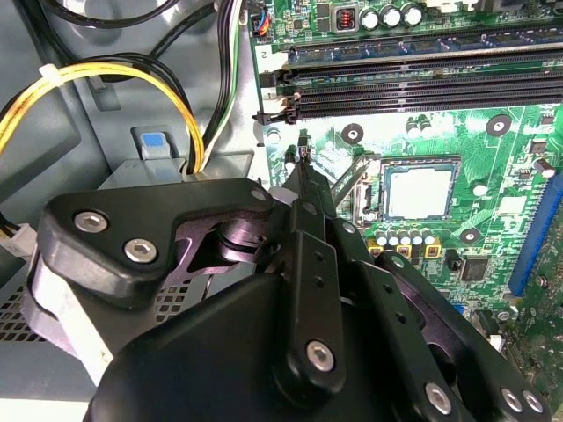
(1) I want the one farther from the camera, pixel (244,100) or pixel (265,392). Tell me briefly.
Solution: Of pixel (244,100) and pixel (265,392), the camera is farther from pixel (244,100).
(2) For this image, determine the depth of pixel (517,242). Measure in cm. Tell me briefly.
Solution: The estimated depth of pixel (517,242) from the camera is 22.1 cm.
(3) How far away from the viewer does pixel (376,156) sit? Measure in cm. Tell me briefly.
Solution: Measured from the camera, pixel (376,156) is 19.7 cm away.
